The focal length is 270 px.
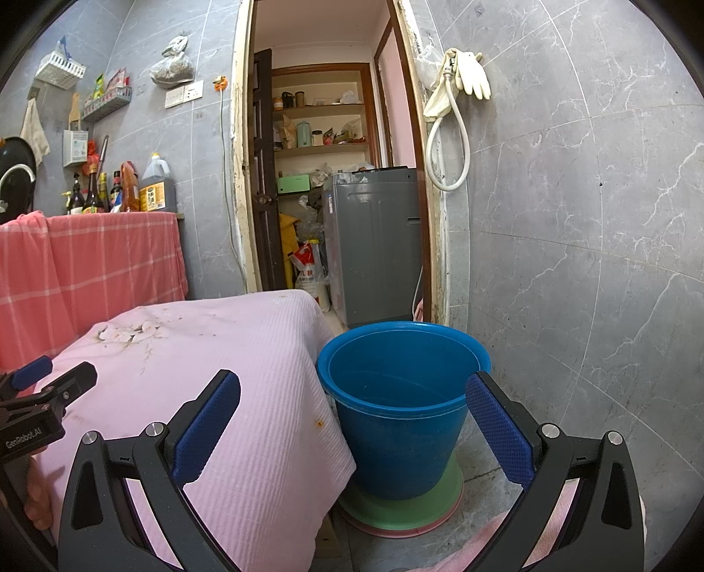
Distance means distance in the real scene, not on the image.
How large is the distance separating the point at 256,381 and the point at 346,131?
2302 millimetres

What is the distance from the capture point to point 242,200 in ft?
2.834

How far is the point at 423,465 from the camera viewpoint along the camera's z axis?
0.349 m

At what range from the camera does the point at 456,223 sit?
3.145 ft

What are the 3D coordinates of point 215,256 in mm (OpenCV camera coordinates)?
(-485, -134, 890)

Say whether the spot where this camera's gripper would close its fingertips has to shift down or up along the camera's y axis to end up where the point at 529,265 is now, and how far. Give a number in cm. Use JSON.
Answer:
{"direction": "up", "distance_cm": 11.7}

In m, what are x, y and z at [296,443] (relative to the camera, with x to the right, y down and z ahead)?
(-0.048, 0.136, 0.216)

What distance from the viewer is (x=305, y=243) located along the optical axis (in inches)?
74.07

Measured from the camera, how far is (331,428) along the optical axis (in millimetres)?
306

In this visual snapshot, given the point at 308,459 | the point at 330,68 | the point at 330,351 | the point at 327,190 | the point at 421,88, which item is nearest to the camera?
the point at 308,459

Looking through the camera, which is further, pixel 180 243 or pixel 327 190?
pixel 327 190

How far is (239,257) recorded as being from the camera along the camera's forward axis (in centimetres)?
90.8

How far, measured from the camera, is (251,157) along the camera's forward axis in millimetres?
918

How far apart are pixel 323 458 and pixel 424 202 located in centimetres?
98.4

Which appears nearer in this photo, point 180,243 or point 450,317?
point 180,243

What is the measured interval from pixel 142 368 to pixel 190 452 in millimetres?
259

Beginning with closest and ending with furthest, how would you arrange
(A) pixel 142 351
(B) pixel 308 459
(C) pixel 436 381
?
(B) pixel 308 459, (A) pixel 142 351, (C) pixel 436 381

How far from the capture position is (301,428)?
233mm

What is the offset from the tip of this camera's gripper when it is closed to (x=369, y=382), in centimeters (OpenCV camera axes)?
(4.1, 14.6, 41.0)

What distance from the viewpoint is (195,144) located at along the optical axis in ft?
2.520

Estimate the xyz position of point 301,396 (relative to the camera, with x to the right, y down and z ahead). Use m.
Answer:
(-0.048, 0.103, 0.256)

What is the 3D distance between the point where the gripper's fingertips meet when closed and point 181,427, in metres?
0.084

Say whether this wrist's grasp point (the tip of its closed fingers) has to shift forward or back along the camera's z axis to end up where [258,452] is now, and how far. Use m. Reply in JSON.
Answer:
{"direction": "forward", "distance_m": 0.042}

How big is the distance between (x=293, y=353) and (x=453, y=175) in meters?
0.927

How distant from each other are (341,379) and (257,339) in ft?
0.717

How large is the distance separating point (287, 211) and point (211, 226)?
108.7 cm

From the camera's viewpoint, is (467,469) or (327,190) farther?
(327,190)
